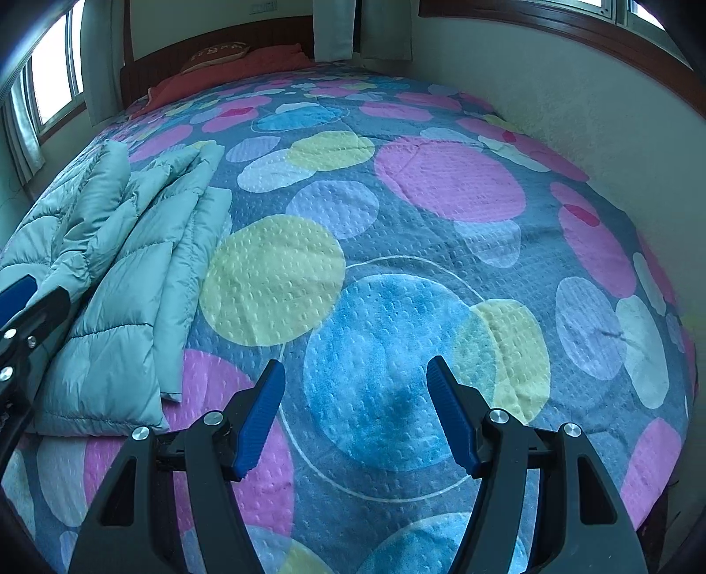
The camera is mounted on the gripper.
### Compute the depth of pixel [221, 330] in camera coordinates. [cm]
14.8 centimeters.

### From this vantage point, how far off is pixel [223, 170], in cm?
26.3 centimeters.

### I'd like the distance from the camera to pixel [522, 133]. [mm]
398 millimeters.

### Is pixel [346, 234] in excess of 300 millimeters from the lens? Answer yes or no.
No.

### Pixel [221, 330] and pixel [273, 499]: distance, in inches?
3.9 inches.

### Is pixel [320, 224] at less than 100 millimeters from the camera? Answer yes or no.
No.

